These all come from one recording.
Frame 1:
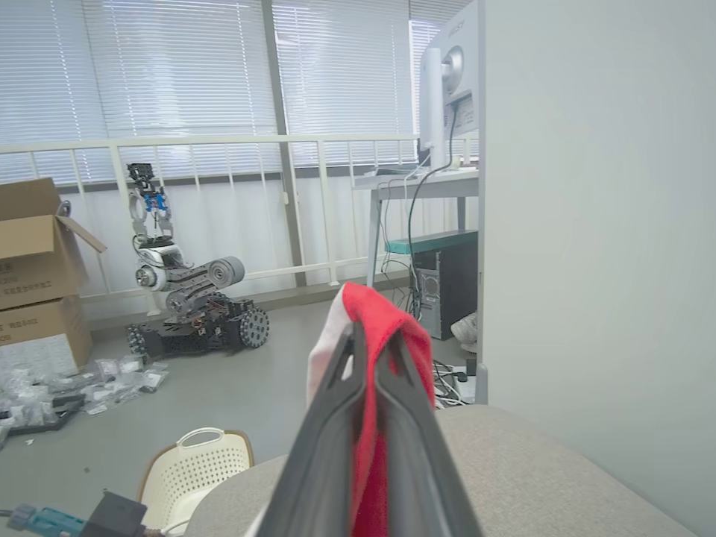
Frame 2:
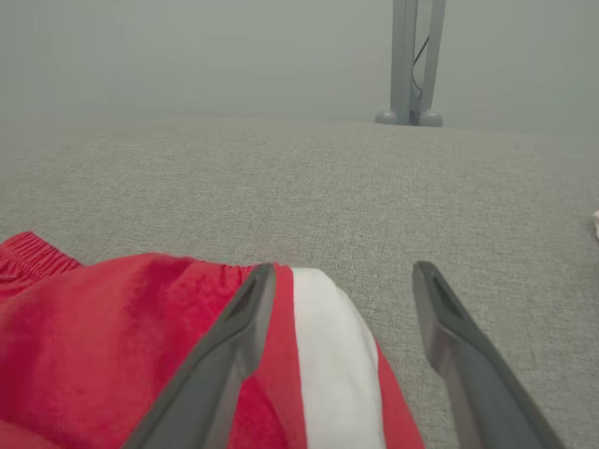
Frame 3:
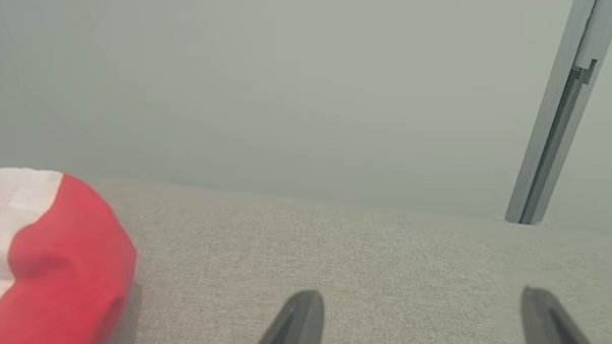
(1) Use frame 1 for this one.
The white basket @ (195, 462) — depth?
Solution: The distance from the camera to the white basket @ (195, 462) is 84 centimetres.
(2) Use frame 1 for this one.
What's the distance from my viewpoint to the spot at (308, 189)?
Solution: The estimated depth of the spot at (308, 189) from the camera is 232 centimetres.
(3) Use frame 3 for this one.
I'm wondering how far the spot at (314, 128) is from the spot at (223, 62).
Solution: The distance of the spot at (223, 62) from the spot at (314, 128) is about 13 centimetres.
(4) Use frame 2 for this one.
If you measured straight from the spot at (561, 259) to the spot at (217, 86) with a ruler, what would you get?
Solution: The actual distance between the spot at (561, 259) and the spot at (217, 86) is close to 61 centimetres.
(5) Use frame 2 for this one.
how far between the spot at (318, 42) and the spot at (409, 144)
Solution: A string stretched from the spot at (318, 42) to the spot at (409, 144) would measure 34 centimetres.
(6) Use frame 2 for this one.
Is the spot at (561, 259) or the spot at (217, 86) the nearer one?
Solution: Out of the spot at (561, 259) and the spot at (217, 86), closest to the camera is the spot at (561, 259).
